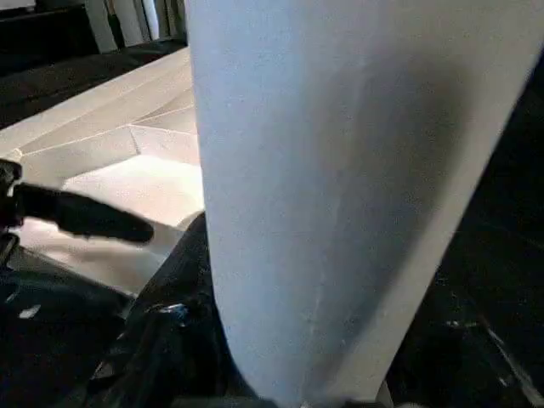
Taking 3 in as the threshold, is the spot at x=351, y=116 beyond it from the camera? nope
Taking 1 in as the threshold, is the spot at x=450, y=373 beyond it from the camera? yep
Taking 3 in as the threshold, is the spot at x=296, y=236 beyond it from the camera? nope
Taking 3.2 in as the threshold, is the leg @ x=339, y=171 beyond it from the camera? nope
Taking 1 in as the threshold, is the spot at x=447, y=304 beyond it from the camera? yep
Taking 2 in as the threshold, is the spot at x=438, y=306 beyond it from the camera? yep
